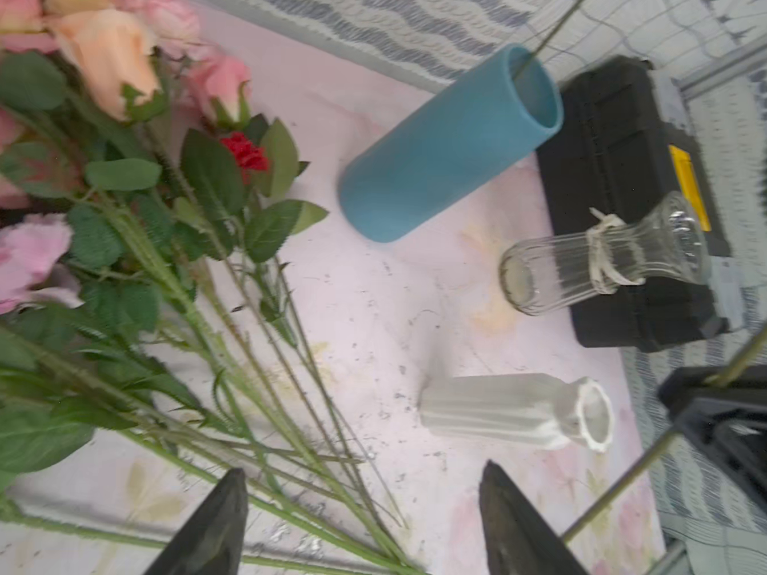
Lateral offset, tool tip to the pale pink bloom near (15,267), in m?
left by 0.173 m

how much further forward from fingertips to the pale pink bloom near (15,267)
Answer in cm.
10.9 cm

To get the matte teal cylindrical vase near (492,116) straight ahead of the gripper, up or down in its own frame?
up

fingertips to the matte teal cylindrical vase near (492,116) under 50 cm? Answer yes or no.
yes

